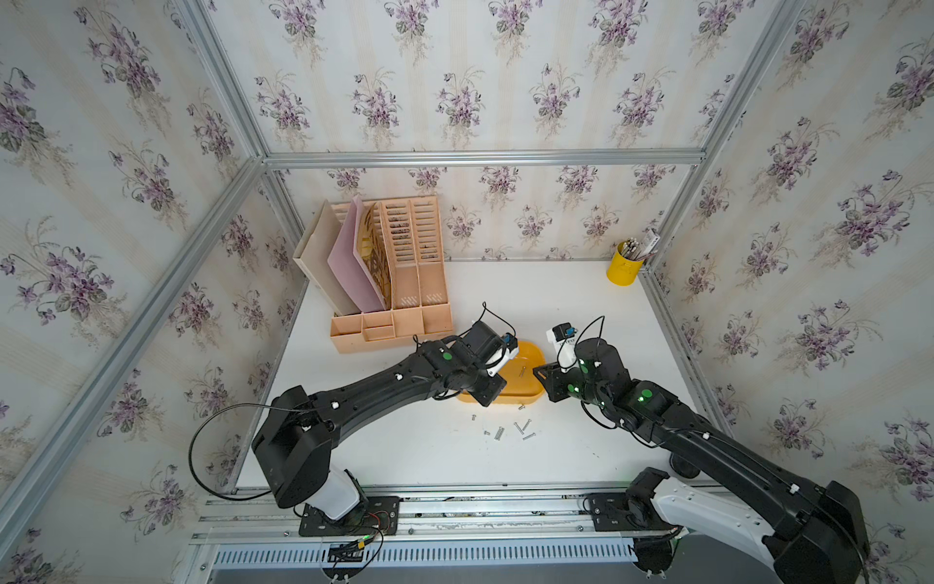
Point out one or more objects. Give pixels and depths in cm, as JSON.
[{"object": "pink desk file organizer", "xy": [400, 252], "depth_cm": 116.4}, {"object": "pink folder", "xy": [365, 297], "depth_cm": 97.4}, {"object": "pens in cup", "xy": [640, 251], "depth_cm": 109.5}, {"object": "yellow pen holder cup", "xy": [622, 270], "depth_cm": 111.5}, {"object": "white slotted cable duct", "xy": [221, 560], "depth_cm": 70.1}, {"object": "beige folder", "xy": [314, 252], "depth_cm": 84.8}]
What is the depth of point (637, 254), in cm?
110.1
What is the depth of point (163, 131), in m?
0.672
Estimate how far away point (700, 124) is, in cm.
92.7
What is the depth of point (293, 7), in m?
0.732
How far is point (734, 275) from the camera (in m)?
0.917
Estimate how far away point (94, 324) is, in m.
0.548
